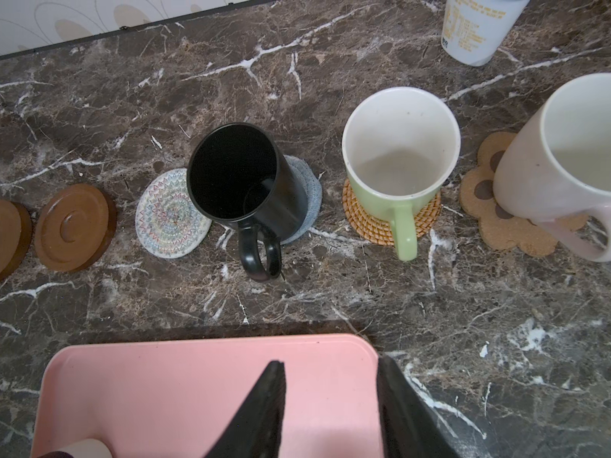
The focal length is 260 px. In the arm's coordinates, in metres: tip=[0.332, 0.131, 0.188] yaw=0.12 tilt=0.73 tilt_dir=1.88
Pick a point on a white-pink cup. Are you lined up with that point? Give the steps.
White-pink cup: at (600, 148)
Where the gripper would land if lowered straight down: (359, 325)
Offset right in the image ≈ 0.195 m
Offset up in the image ≈ 0.134 m
Image right, in the arm's axes = (cos(yaw), sin(yaw)) = (cos(0.12), sin(0.12)) = (0.993, 0.120)
Image up, in the arm's axes = (-sin(yaw), cos(yaw)) = (-0.120, 0.993)
Move = offset right × image right + offset up × image up = 0.195 × (0.993, 0.120) + 0.134 × (-0.120, 0.993) = (0.178, 0.156) m
New position = tip + move = (0.332, 0.131) + (0.178, 0.156) = (0.510, 0.287) m
Length of the move = √(0.178² + 0.156²) = 0.237 m
Lined up (within 0.02 m)? 0.237 ≥ 0.02, so no
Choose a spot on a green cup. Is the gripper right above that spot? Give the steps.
Green cup: at (401, 140)
Where the gripper would land if lowered straight down: (359, 325)
Offset right in the image ≈ 0.045 m
Offset up in the image ≈ 0.159 m
Image right, in the arm's axes = (cos(yaw), sin(yaw)) = (cos(0.12), sin(0.12)) = (0.993, 0.120)
Image up, in the arm's axes = (-sin(yaw), cos(yaw)) = (-0.120, 0.993)
Move = offset right × image right + offset up × image up = 0.045 × (0.993, 0.120) + 0.159 × (-0.120, 0.993) = (0.026, 0.163) m
New position = tip + move = (0.332, 0.131) + (0.026, 0.163) = (0.358, 0.294) m
Length of the move = √(0.026² + 0.163²) = 0.165 m
Lined up (within 0.02 m)? 0.165 ≥ 0.02, so no
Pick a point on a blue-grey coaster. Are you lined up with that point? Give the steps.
Blue-grey coaster: at (307, 175)
Where the gripper would land if lowered straight down: (359, 325)
Offset right in the image ≈ -0.058 m
Offset up in the image ≈ 0.155 m
Image right, in the arm's axes = (cos(yaw), sin(yaw)) = (cos(0.12), sin(0.12)) = (0.993, 0.120)
Image up, in the arm's axes = (-sin(yaw), cos(yaw)) = (-0.120, 0.993)
Move = offset right × image right + offset up × image up = -0.058 × (0.993, 0.120) + 0.155 × (-0.120, 0.993) = (-0.076, 0.147) m
New position = tip + move = (0.332, 0.131) + (-0.076, 0.147) = (0.256, 0.278) m
Length of the move = √((-0.076)² + 0.147²) = 0.165 m
Lined up (within 0.02 m)? 0.165 ≥ 0.02, so no
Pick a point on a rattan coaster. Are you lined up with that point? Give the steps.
Rattan coaster: at (371, 228)
Where the gripper would land if lowered straight down: (359, 325)
Offset right in the image ≈ 0.014 m
Offset up in the image ≈ 0.095 m
Image right, in the arm's axes = (cos(yaw), sin(yaw)) = (cos(0.12), sin(0.12)) = (0.993, 0.120)
Image up, in the arm's axes = (-sin(yaw), cos(yaw)) = (-0.120, 0.993)
Move = offset right × image right + offset up × image up = 0.014 × (0.993, 0.120) + 0.095 × (-0.120, 0.993) = (0.003, 0.096) m
New position = tip + move = (0.332, 0.131) + (0.003, 0.096) = (0.335, 0.227) m
Length of the move = √(0.003² + 0.096²) = 0.096 m
Lined up (within 0.02 m)? 0.096 ≥ 0.02, so no
